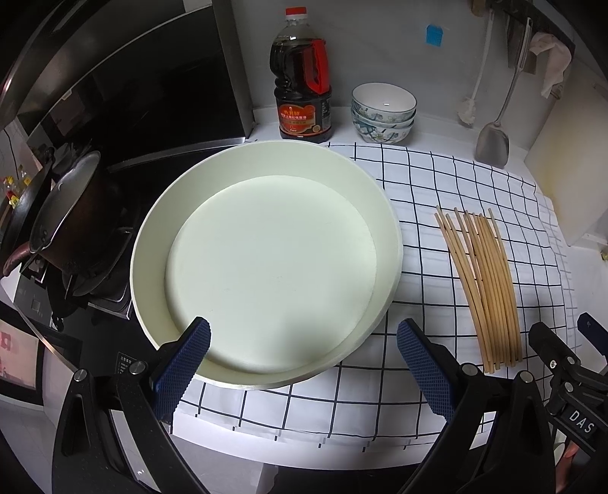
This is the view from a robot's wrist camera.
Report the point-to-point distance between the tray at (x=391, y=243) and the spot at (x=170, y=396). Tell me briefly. Roughly 20.9 cm in a straight line.
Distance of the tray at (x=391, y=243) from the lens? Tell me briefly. Roughly 21.2 cm.
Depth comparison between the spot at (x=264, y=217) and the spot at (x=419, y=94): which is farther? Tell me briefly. The spot at (x=419, y=94) lies farther out.
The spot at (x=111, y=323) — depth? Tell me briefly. Roughly 25.5 cm from the viewpoint.
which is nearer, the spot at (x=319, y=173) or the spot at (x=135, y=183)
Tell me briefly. Pretty sure it's the spot at (x=319, y=173).
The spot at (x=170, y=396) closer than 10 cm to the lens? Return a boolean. true
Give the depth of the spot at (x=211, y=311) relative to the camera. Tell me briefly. The camera is 23.6 cm from the spot at (x=211, y=311).
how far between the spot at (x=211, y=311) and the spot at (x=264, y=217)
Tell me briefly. They're about 13.1 cm apart.
